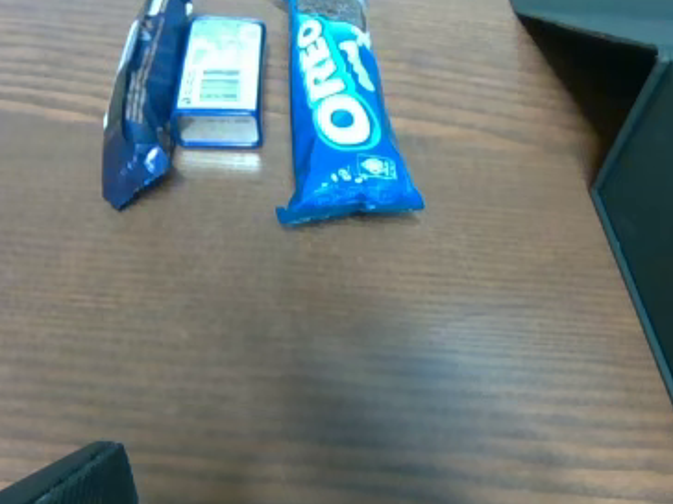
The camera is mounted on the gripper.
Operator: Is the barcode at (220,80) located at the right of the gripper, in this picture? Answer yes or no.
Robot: No
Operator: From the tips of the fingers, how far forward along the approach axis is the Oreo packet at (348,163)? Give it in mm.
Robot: Something like 167 mm.
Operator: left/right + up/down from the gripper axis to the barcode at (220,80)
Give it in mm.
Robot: The gripper should go 86 mm left and 26 mm up.
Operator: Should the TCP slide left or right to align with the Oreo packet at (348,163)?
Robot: Left for the Oreo packet at (348,163).
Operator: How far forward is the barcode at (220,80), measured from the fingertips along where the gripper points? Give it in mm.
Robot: 221 mm ahead.
